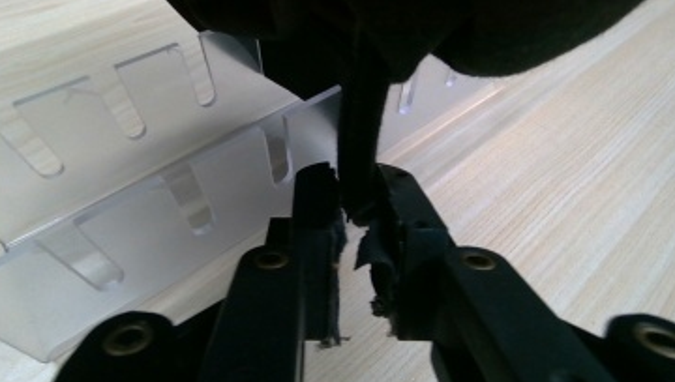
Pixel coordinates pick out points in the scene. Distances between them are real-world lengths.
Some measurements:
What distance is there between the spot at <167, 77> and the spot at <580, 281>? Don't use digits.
twenty-one centimetres
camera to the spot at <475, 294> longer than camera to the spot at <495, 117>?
no
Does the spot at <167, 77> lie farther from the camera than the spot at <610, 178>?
no
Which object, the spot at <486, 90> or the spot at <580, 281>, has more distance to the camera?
the spot at <486, 90>
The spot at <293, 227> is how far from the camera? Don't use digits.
eight centimetres
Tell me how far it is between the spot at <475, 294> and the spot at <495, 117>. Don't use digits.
twenty-two centimetres
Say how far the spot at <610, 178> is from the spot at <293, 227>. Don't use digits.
twenty-three centimetres
